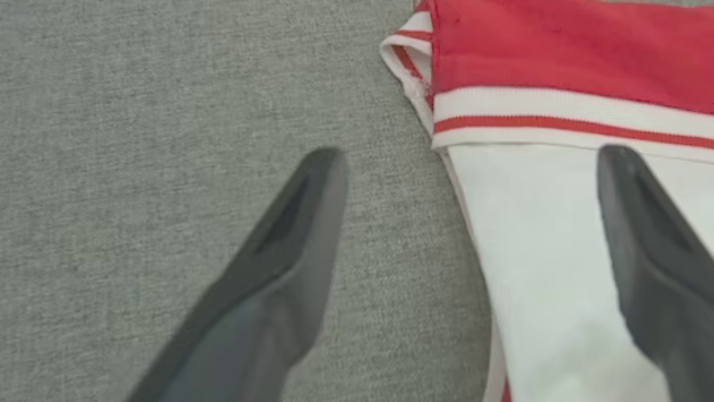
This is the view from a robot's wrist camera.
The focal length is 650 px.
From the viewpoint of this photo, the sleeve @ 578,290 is 0.154m away.
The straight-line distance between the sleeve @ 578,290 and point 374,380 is 0.057m.
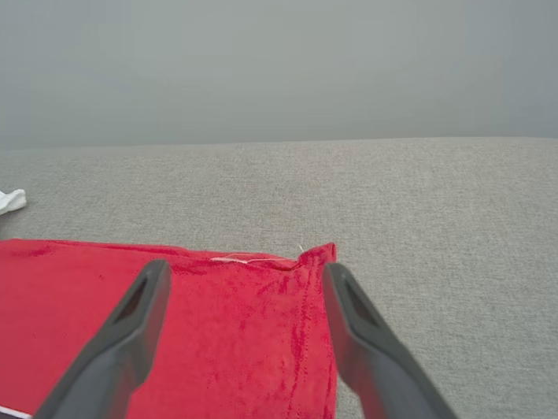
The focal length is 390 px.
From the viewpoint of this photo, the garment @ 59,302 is 0.248m away.
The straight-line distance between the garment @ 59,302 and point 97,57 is 0.482m.
